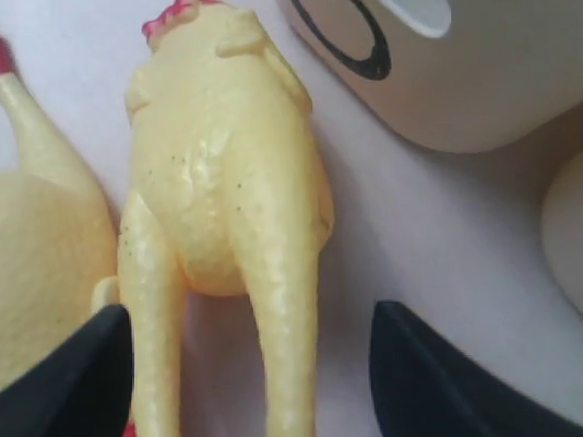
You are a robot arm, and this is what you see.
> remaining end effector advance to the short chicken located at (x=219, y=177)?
around 0.07 metres
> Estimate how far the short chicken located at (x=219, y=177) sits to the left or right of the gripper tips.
left by 0.01 metres
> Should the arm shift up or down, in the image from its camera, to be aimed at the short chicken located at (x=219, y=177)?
up
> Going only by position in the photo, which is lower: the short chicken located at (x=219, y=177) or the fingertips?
the fingertips
